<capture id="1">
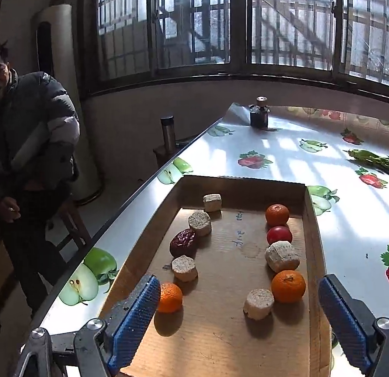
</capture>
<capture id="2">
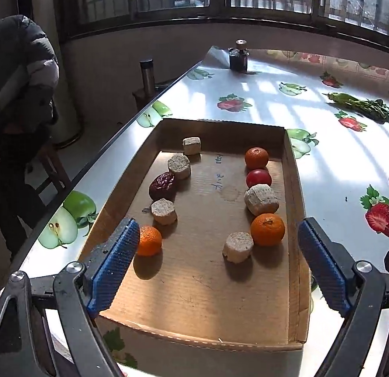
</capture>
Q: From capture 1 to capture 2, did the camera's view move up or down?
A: Down
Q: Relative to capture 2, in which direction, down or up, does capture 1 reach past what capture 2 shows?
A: Up
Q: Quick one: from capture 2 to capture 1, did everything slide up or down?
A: Down
